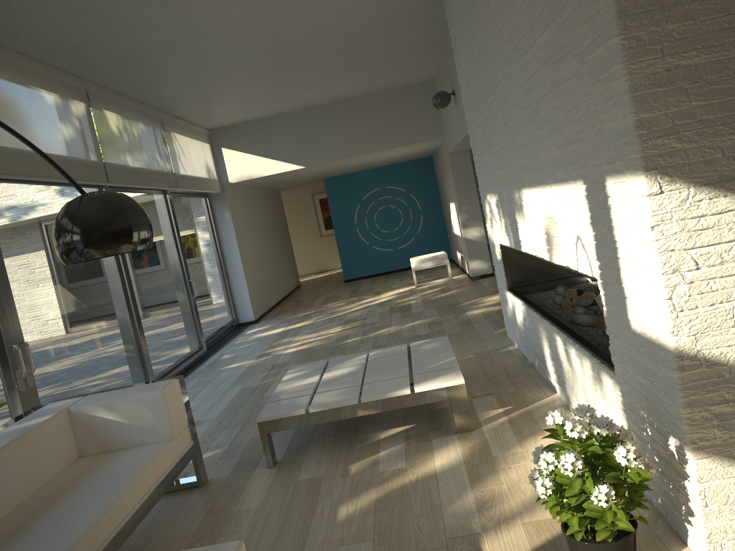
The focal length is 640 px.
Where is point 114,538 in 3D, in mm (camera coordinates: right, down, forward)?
(-1034, 1109, 2602)

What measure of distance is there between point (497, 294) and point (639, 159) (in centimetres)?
617

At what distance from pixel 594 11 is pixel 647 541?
183 centimetres

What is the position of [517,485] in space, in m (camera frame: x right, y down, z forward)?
(0.68, 0.98, 2.87)

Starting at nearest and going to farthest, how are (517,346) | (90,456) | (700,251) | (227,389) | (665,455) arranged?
(700,251) < (665,455) < (90,456) < (517,346) < (227,389)

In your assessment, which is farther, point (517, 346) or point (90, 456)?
point (517, 346)

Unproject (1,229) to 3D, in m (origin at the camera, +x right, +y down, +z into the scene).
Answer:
(-2.48, -0.26, 4.30)

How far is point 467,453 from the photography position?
334 cm

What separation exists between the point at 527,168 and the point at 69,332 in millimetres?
3597

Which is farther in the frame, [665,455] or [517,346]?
[517,346]

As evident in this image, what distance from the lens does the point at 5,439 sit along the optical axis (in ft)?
9.70

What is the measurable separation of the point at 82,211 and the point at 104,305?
4.02 m

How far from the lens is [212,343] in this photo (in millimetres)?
8551

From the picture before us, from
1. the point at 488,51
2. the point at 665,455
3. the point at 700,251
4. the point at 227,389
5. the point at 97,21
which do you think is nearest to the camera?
the point at 700,251

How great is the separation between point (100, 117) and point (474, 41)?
3653mm

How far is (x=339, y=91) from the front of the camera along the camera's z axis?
880cm

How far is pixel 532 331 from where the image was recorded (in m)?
4.38

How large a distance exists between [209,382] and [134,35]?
329cm

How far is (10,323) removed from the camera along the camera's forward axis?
4.13 metres

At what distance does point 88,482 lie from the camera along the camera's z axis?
2980 millimetres

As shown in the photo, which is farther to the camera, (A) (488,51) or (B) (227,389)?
(B) (227,389)

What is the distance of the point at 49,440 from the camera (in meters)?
3.17

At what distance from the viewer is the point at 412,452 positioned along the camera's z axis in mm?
3504
